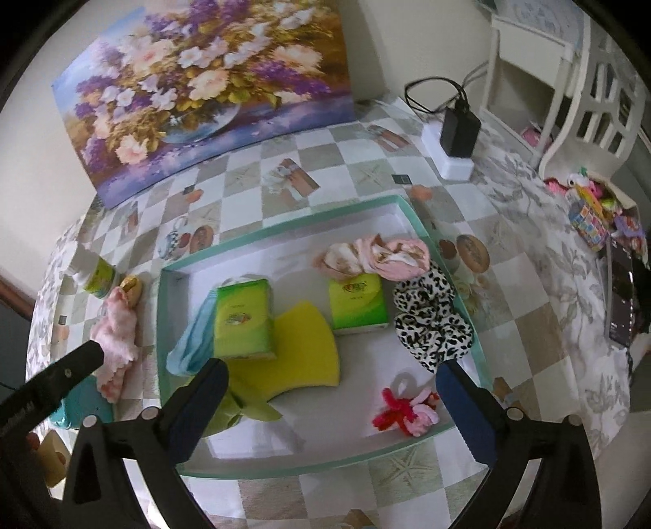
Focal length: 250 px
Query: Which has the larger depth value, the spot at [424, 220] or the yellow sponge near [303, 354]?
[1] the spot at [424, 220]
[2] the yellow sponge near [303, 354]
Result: 1
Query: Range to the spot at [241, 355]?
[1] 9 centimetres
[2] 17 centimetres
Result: 2
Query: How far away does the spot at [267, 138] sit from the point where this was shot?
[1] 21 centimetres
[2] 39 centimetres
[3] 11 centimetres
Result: 2
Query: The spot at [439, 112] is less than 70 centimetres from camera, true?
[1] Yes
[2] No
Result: 1
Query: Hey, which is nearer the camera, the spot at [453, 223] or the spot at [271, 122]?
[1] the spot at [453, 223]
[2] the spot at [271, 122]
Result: 1
